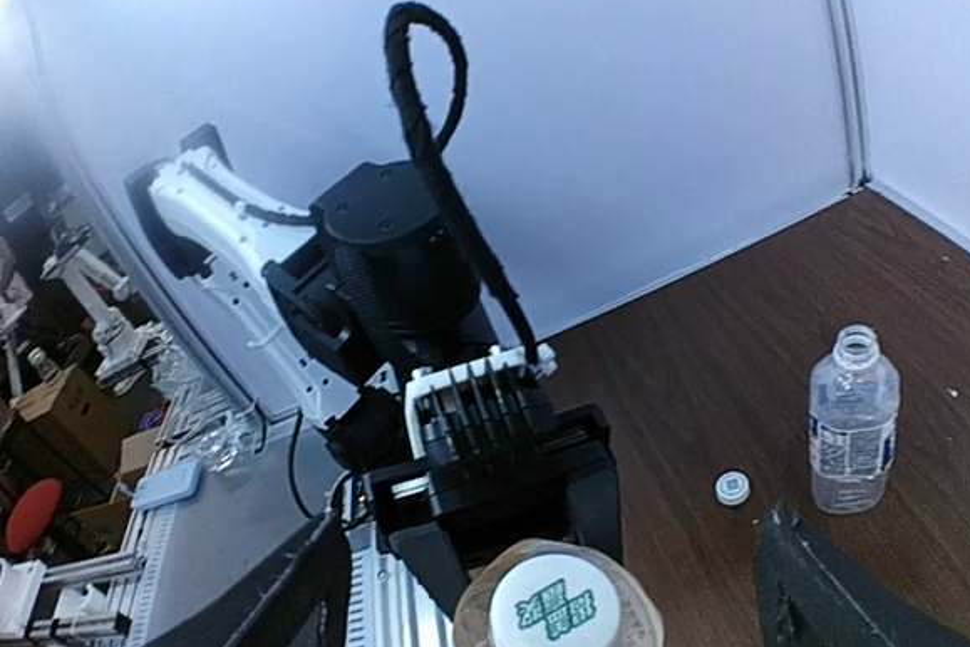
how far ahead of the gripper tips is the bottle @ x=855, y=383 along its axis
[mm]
Still 205 millimeters.
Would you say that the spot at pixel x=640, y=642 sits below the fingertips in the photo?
Yes.
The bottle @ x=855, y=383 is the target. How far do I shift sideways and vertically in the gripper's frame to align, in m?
Move 0.204 meters right and 0.129 meters down.
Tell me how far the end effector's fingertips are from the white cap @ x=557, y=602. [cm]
Approximately 2.7 centimeters.
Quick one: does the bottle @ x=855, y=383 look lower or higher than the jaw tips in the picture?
The bottle @ x=855, y=383 is higher in the picture.
